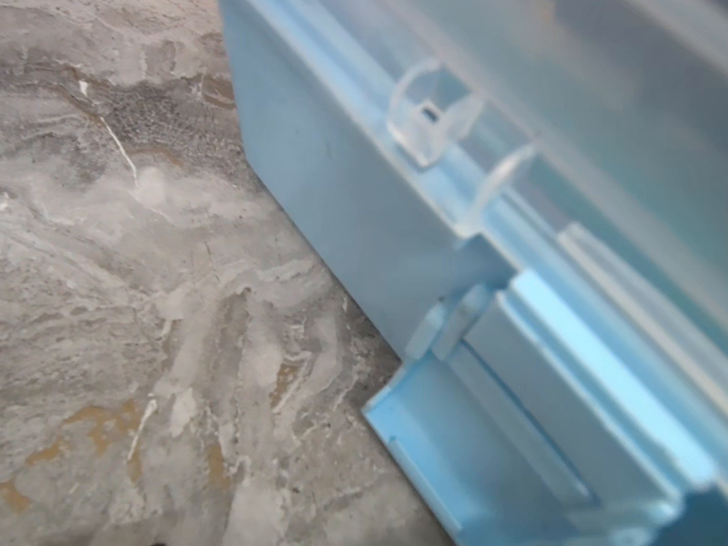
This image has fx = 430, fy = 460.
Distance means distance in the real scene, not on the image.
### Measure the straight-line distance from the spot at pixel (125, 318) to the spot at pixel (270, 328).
42 mm

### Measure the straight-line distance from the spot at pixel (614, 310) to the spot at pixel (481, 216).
22 mm

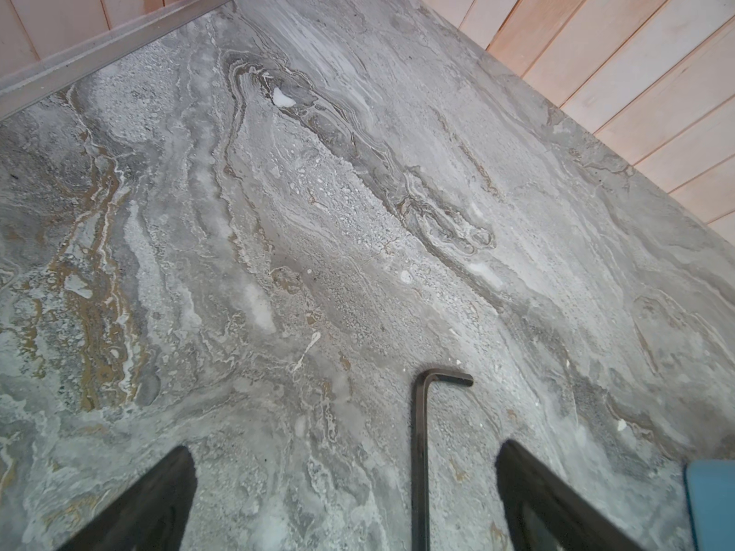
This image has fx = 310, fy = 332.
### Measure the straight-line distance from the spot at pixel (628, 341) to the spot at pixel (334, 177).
318 mm

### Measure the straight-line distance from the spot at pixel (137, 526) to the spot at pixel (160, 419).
105 mm

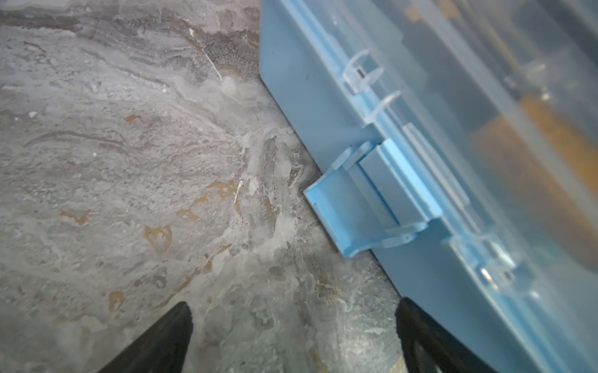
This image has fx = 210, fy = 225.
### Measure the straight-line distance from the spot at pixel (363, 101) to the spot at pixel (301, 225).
82 mm

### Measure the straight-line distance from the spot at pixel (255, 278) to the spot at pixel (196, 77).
139 mm

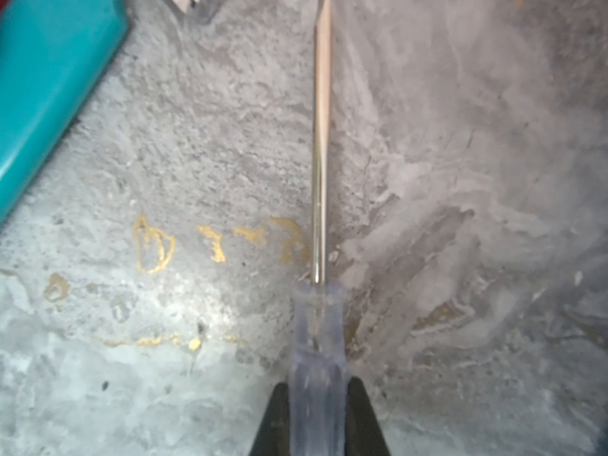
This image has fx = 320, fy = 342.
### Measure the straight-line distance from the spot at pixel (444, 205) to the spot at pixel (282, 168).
48 mm

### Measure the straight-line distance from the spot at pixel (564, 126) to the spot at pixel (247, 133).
88 mm

